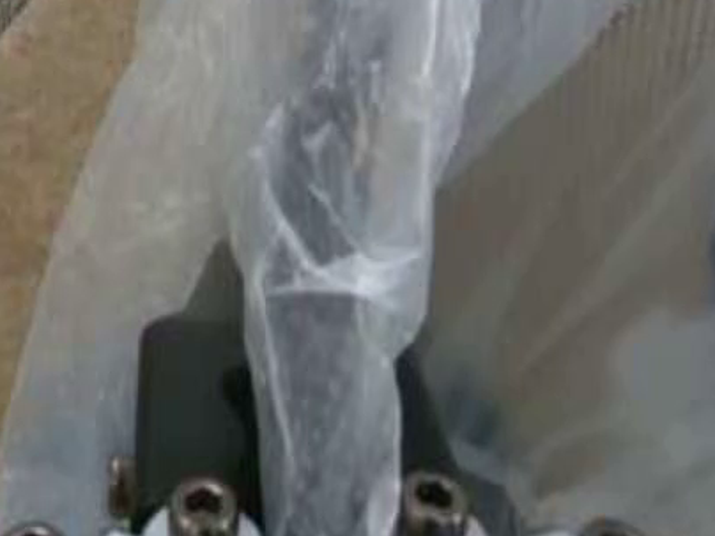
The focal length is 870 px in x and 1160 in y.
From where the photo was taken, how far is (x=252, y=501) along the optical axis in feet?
0.348

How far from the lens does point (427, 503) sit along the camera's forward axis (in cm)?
10.5

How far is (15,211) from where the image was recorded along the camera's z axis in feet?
1.255

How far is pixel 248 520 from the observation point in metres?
0.103

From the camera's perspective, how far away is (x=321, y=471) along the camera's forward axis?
0.338ft

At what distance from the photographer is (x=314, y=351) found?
0.108m

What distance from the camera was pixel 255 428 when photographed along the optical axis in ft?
0.365

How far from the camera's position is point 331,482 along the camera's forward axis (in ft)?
0.337
